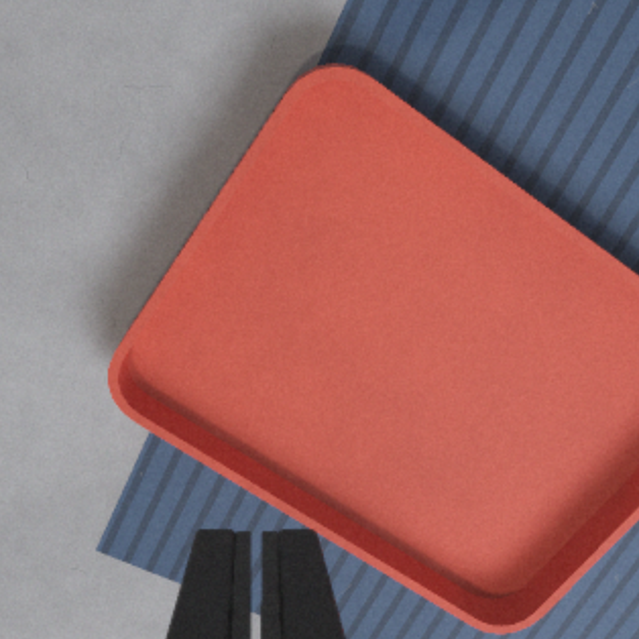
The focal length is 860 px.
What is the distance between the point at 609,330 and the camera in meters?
0.289

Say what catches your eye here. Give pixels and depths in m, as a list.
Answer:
- tray [422,359]: 0.292 m

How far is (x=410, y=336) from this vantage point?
28.9 cm

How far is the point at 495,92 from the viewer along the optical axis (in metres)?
0.266

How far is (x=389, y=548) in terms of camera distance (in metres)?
0.312

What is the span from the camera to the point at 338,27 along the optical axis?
25.9cm

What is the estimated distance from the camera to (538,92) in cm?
26.6

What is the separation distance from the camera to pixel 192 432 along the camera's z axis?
0.958ft
